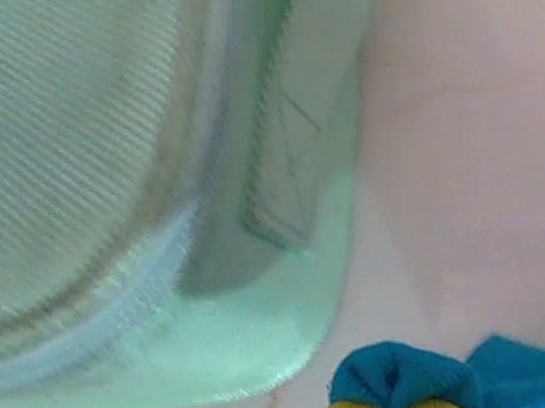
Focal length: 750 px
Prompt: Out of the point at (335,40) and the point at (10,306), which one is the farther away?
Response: The point at (335,40)

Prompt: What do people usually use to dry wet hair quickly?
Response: A hair dryer

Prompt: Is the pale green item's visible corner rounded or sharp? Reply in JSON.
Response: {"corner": "rounded"}

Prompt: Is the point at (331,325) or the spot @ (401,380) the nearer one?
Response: The spot @ (401,380)

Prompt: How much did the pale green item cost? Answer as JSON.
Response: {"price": null, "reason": "can't tell from the photo"}

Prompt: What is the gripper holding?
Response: Nothing that can be seen

